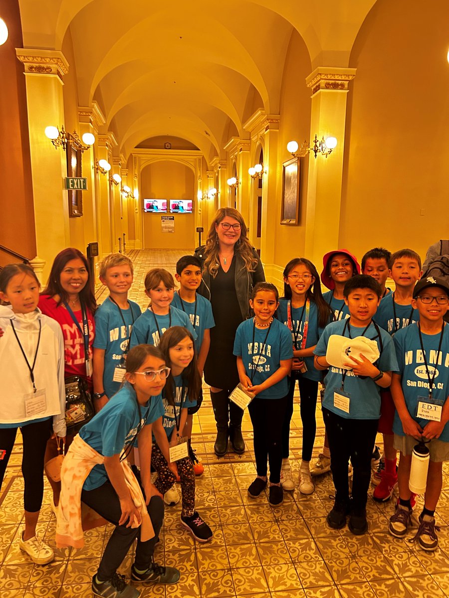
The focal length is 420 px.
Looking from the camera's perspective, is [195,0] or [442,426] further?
[195,0]

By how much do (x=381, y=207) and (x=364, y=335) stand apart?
601 cm

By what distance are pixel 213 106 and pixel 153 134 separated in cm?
802

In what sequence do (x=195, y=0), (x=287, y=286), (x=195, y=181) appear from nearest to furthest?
(x=287, y=286), (x=195, y=0), (x=195, y=181)

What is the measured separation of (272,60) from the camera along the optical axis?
9.73 metres

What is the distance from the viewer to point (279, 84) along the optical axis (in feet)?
33.0

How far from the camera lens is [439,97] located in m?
7.48

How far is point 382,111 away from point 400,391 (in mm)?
6591

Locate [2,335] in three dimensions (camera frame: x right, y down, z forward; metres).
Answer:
(-1.12, 0.18, 2.11)

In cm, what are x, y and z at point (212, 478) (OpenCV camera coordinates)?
(-9, 135, 314)

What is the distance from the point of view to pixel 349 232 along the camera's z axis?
7.78 meters

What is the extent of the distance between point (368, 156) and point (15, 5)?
255 inches

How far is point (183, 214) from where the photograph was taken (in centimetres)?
2747

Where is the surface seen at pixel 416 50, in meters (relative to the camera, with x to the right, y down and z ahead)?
(3.37, -4.36, 7.32)

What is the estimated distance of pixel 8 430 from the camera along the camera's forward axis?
7.14 feet

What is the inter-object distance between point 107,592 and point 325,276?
7.55ft

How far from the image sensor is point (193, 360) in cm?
253

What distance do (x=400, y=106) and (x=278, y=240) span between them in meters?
4.15

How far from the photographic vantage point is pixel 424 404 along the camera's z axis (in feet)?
7.70

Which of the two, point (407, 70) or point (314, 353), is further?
point (407, 70)

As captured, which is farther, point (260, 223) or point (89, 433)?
point (260, 223)

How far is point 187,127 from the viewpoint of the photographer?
2250 centimetres

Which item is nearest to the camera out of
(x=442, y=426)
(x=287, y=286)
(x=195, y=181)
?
(x=442, y=426)
